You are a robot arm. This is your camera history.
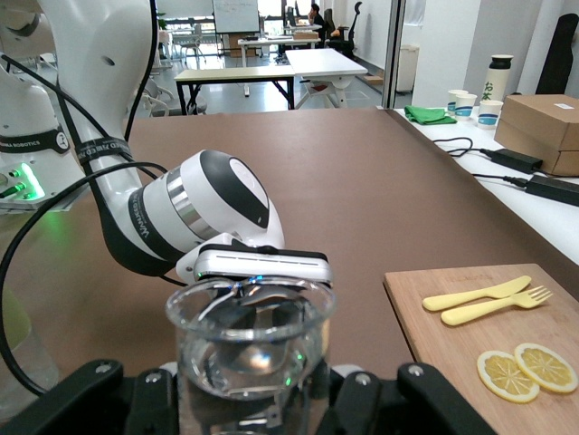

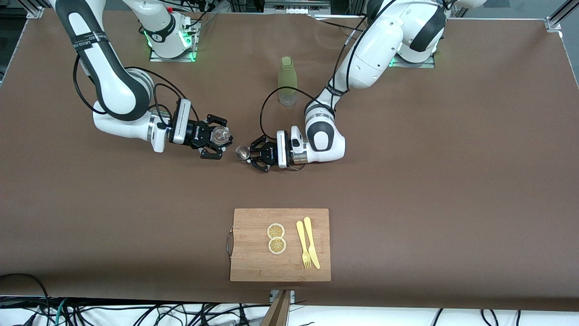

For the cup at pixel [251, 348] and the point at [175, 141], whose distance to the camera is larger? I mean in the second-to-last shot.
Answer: point at [175, 141]
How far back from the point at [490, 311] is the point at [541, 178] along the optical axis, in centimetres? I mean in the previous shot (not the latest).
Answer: 33.5
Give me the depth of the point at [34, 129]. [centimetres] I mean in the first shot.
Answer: 71.6
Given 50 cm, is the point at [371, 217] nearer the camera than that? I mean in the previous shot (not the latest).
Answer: No.
